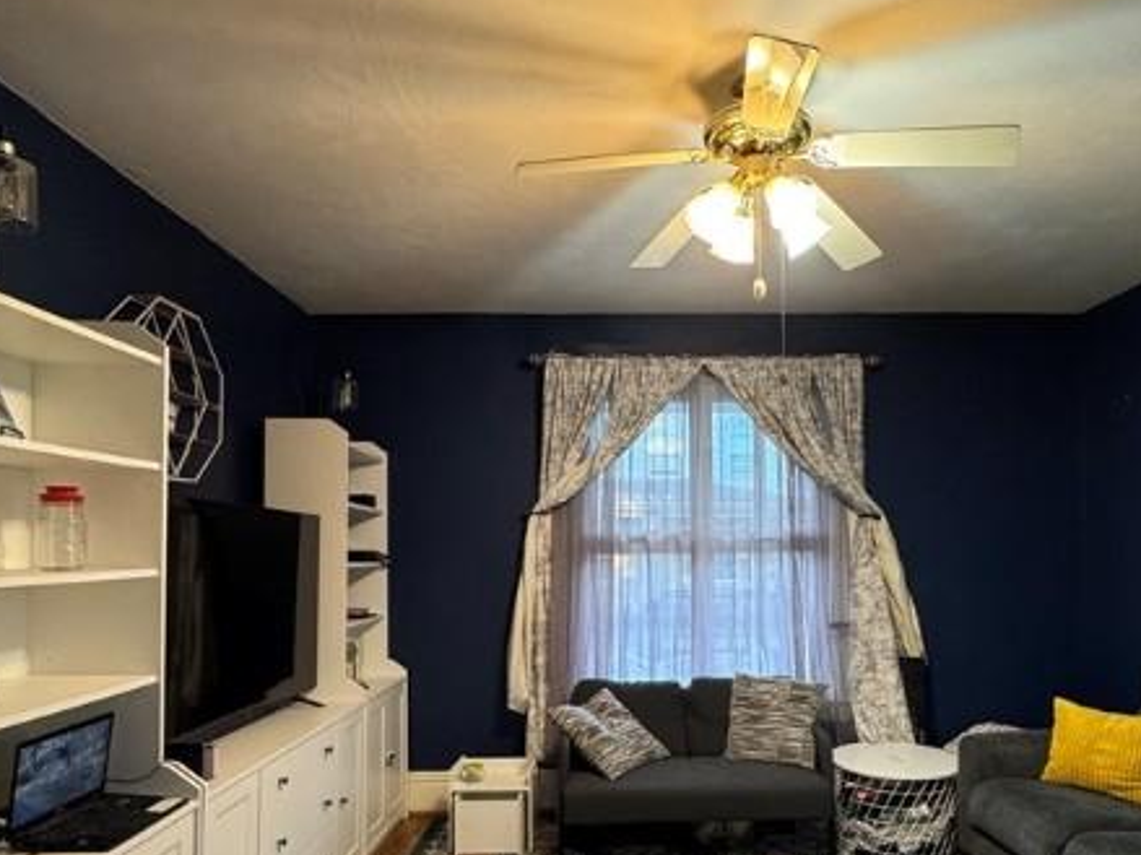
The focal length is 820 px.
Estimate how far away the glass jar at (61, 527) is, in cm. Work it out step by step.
Opposite edges: (62, 483), (62, 571)
Real size ≈ 23.2 cm
Size in pixels = 571 − 483 = 88 px
Depth = focal length × real size ÷ size in pixels = 820 × 23.2 ÷ 88 = 216.2 cm
